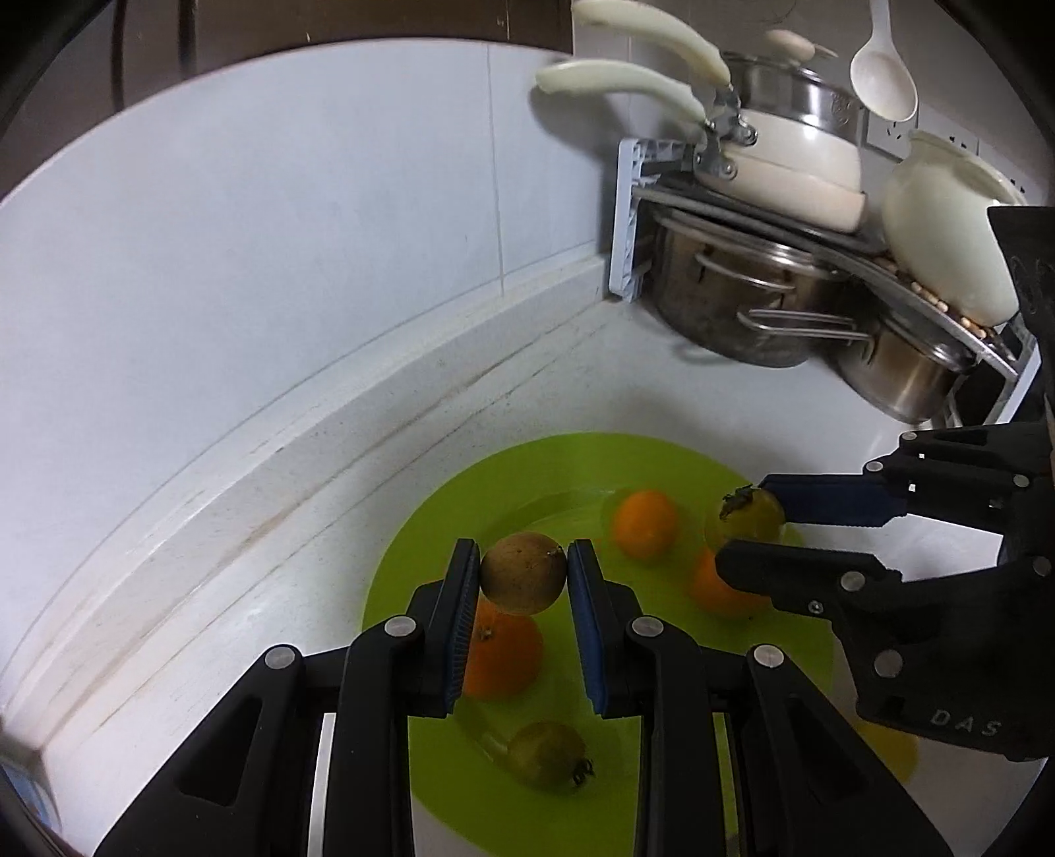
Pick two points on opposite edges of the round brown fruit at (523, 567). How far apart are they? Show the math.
Actual size ≈ 2.6 cm
Edges: (517, 616), (529, 531)
Apparent size = √((529 − 517)² + (616 − 531)²) = 86 px
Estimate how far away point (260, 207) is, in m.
0.138
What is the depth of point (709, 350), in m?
0.329
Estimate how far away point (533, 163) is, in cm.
25.0
